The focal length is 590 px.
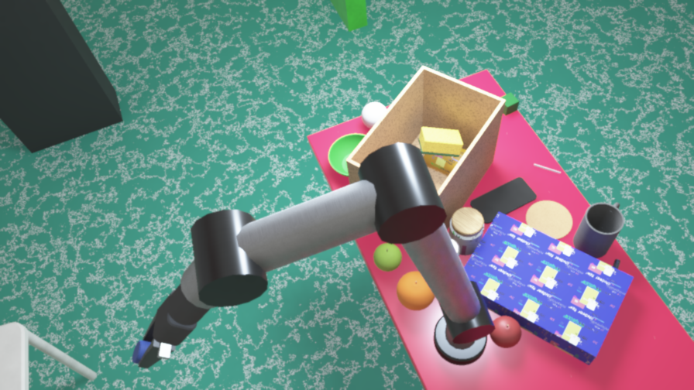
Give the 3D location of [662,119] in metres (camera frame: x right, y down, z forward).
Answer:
(1.255, -0.300, 2.348)

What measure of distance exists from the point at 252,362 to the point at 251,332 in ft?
0.345

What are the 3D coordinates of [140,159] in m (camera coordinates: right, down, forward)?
(-0.869, -0.152, 2.484)

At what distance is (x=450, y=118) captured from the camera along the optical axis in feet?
4.526

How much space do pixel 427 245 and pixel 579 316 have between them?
0.563 metres

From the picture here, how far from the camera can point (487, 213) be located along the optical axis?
52.51 inches

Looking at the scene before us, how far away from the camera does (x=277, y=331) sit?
202.2 cm

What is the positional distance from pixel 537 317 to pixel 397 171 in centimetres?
64.9

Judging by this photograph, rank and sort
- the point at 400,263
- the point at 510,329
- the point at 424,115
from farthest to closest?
the point at 424,115, the point at 400,263, the point at 510,329

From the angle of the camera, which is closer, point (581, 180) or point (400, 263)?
point (400, 263)

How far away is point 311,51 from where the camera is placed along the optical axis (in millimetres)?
2735

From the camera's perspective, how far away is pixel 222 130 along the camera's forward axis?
2527 mm

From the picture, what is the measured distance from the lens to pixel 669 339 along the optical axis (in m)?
1.157

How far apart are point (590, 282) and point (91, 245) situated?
1.838m

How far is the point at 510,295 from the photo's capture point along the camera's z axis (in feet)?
3.866

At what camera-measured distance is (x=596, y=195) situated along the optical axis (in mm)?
2192

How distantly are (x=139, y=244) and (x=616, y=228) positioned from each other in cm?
171.0

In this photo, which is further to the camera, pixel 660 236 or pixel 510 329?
pixel 660 236

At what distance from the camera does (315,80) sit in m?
2.633

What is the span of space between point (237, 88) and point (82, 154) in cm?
72.0

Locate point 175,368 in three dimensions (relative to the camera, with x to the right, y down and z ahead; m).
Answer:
(-0.577, 0.585, 1.984)

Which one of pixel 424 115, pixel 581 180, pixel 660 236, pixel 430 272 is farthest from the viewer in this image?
pixel 581 180

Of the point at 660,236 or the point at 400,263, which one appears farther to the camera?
the point at 660,236
